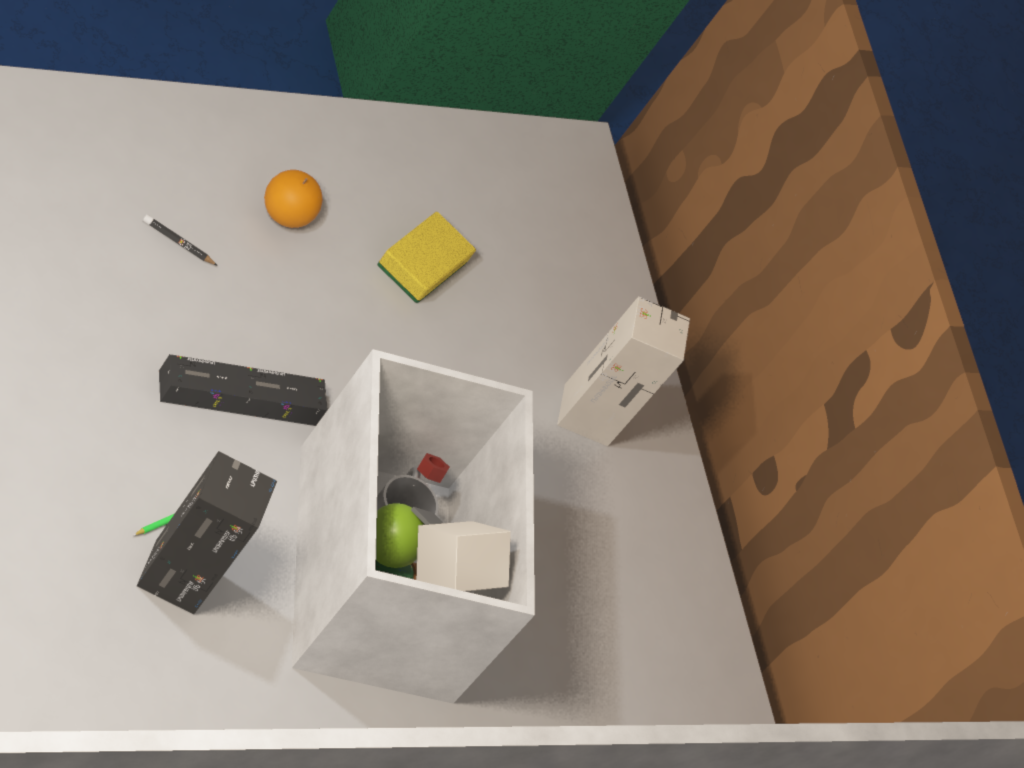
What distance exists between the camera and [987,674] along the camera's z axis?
3510 millimetres

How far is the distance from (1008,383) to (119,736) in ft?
9.259

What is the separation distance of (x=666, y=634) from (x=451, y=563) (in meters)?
0.442

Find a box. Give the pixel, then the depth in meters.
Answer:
(624, 371), 3.802 meters

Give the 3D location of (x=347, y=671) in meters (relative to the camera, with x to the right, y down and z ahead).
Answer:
(-0.186, 0.326, 3.551)

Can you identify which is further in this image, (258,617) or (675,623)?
(675,623)

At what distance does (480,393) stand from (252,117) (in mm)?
572

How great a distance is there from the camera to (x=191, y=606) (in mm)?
3513

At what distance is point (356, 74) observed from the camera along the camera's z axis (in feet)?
16.422

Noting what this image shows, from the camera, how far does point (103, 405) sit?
362.4 centimetres

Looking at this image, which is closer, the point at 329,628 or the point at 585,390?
the point at 329,628

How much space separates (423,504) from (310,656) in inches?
10.03

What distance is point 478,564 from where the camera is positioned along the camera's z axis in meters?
3.469

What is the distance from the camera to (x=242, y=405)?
145.07 inches

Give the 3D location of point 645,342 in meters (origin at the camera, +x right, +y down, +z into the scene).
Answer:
(0.160, -0.050, 3.755)

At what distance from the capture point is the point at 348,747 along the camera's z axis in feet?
9.625

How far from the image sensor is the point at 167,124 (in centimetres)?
389.1
